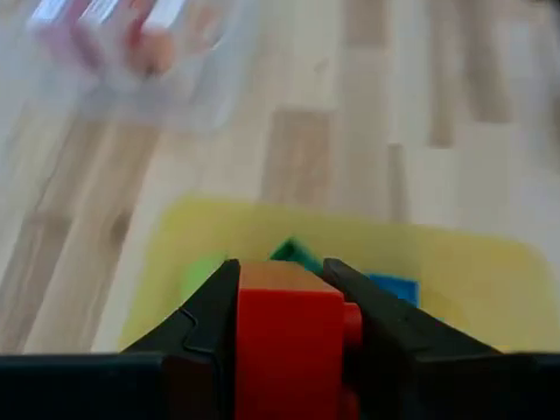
> Does the gap between the lens and the red brick located at column 291, row 338 exceed 20cm?
no
> In this picture, how far from the camera is the surface at column 72, row 90?
32.7cm
> I want to know how far the red brick located at column 291, row 338 is from the surface at column 523, row 253.
25.1cm
> How far from the camera would you say the surface at column 299, row 228 is?
22.7cm
> How far is the surface at column 194, row 315 from me, looking through this camera?
6.9cm
> what is distance between the surface at column 72, row 90 and the surface at column 194, row 315
33.5cm
